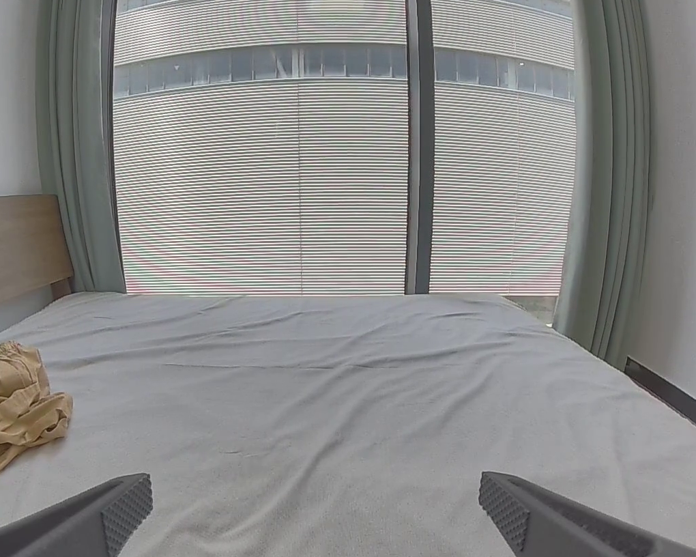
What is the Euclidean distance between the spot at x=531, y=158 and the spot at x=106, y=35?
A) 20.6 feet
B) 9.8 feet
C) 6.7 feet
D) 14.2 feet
C)
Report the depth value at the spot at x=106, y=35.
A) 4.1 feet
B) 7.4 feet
A)
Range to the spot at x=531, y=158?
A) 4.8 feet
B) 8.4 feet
A)
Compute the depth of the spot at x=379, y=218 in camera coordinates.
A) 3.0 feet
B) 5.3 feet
B)
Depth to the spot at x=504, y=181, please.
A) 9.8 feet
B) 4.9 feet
B)
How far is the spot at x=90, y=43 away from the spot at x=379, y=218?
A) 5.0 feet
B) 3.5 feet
A)
